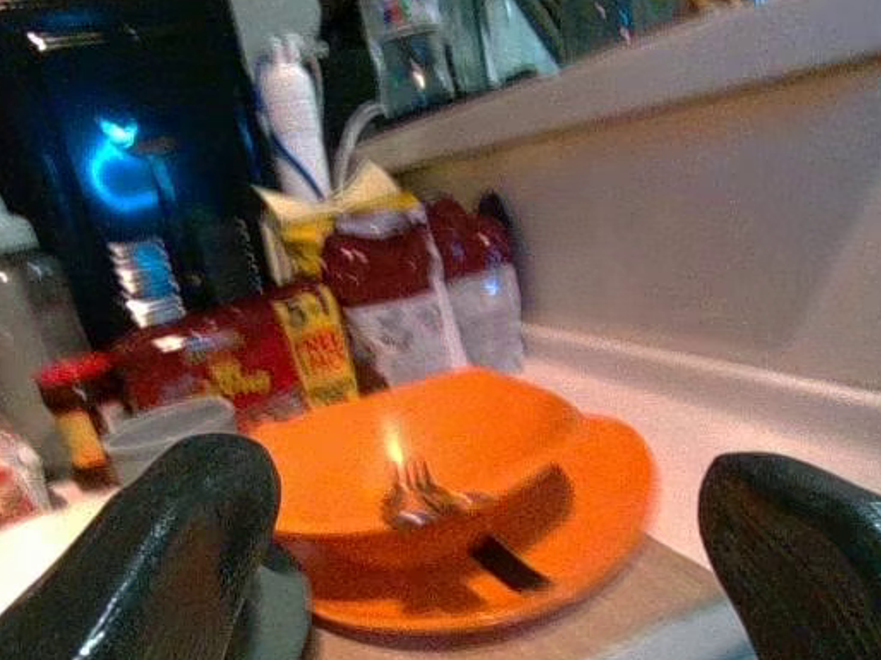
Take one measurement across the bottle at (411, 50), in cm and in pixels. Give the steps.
Actual size ≈ 8.2 cm
Opposite edges: (373, 57), (446, 45)
Apparent size = √((446 − 373)² + (57 − 45)²) = 74 px
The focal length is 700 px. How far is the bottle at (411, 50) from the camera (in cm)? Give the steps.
Distance = focal length × actual size / apparent size = 700 × 8.2 / 74 = 77.6 cm
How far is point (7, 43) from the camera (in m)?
0.60
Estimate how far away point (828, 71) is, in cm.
33.6
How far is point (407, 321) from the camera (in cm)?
58.6
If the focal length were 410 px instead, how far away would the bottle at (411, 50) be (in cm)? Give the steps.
Distance = focal length × actual size / apparent size = 410 × 8.2 / 74 = 45.4 cm
